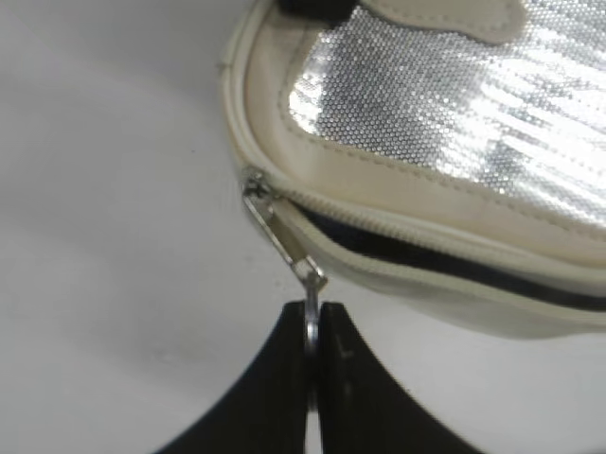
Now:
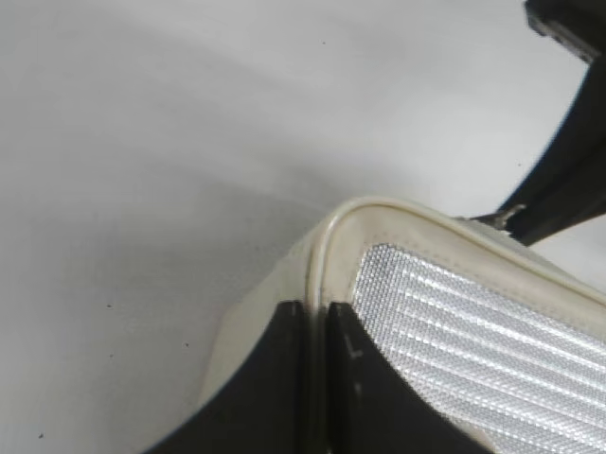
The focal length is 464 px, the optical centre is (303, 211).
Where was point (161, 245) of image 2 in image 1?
out of view
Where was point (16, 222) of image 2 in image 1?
out of view
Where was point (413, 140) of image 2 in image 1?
out of view
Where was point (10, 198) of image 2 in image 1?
out of view
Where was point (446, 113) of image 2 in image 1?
out of view
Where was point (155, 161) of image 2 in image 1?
out of view
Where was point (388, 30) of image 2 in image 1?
out of view
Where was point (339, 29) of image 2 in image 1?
out of view
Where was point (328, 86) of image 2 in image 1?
out of view
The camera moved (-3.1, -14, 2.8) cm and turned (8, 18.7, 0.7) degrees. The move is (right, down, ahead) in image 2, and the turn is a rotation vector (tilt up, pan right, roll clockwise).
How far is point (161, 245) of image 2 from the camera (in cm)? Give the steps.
Same point in image 1: out of view, so can't triangulate
Estimated depth: about 26.1 cm
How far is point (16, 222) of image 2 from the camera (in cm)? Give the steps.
Same point in image 1: out of view, so can't triangulate
Estimated depth: about 24.3 cm
